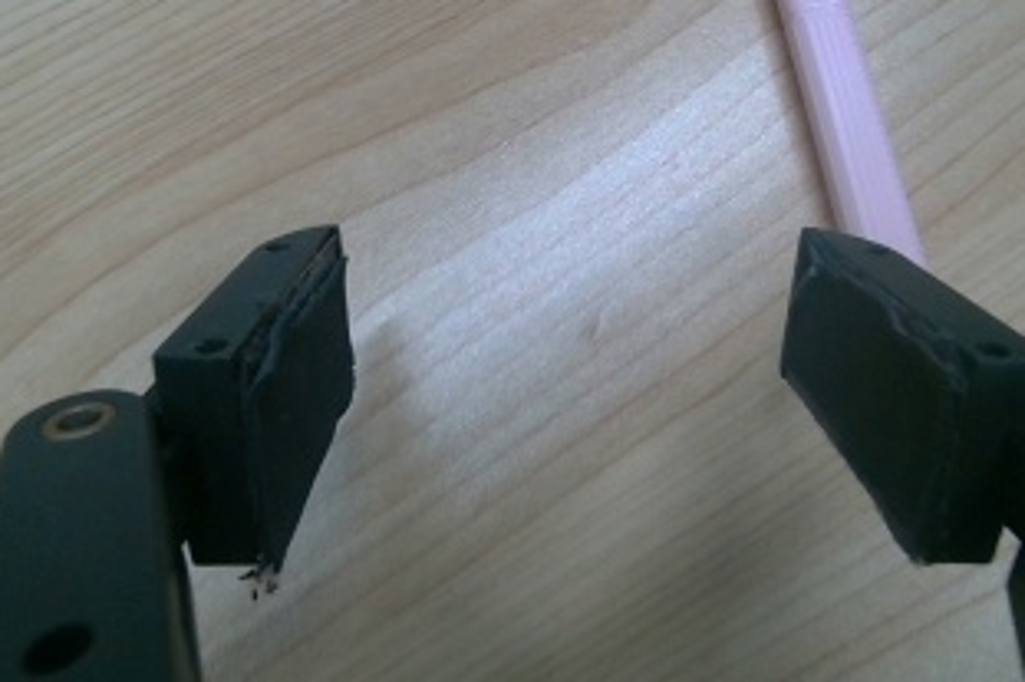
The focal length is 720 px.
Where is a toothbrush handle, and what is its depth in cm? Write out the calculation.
Location: (838, 90)
Opposite edges: (802, 90), (868, 70)
Size in pixels = √((868 − 802)² + (90 − 70)²) = 69 px
Physical size ≈ 1.3 cm
Distance = focal length × physical size ÷ size in pixels = 720 × 1.3 ÷ 69 = 13.6 cm
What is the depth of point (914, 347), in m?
0.076
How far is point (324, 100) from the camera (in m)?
0.138
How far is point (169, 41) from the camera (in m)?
0.140
